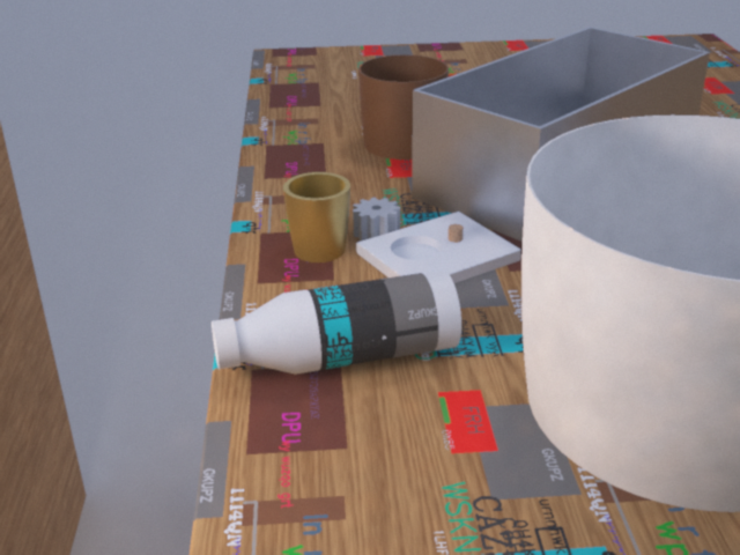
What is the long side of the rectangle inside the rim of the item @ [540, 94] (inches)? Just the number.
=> 10.0
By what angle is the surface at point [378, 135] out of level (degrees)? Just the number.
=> 86
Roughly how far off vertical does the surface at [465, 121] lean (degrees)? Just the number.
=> 0
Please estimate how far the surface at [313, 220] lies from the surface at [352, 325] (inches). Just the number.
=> 5.8
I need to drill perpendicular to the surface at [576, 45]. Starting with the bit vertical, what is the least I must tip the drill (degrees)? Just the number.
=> 90
